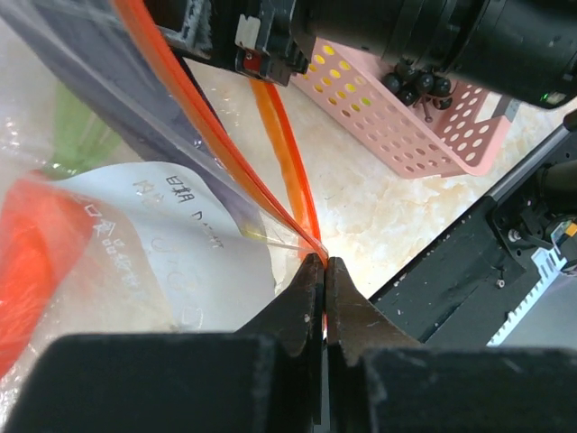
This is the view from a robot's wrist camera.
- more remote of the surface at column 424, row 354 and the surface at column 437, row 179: the surface at column 437, row 179
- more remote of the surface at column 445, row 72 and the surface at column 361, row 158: the surface at column 361, row 158
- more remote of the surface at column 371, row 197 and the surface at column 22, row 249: the surface at column 371, row 197
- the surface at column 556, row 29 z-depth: 11.8 cm
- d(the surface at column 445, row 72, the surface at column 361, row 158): 20.3 cm
